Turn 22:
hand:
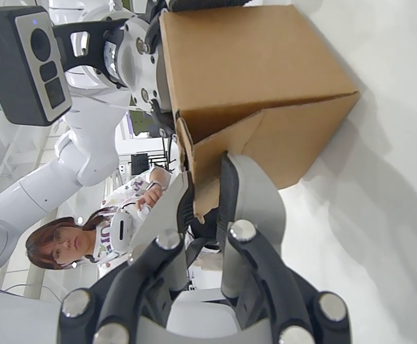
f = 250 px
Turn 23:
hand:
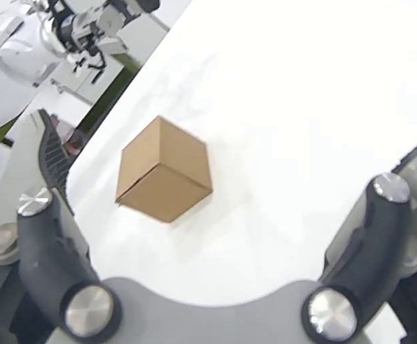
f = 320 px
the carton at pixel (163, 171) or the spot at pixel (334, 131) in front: The spot at pixel (334, 131)
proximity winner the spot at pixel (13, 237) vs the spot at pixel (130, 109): The spot at pixel (13, 237)
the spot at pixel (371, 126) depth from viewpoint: 26.8 centimeters
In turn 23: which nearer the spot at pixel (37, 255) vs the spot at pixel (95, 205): The spot at pixel (37, 255)
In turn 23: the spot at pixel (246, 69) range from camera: 44.1 centimeters
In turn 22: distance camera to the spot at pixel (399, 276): 10.0 centimeters
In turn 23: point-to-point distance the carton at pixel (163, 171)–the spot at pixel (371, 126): 21.8 centimeters
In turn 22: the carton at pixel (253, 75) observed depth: 10.8 centimeters
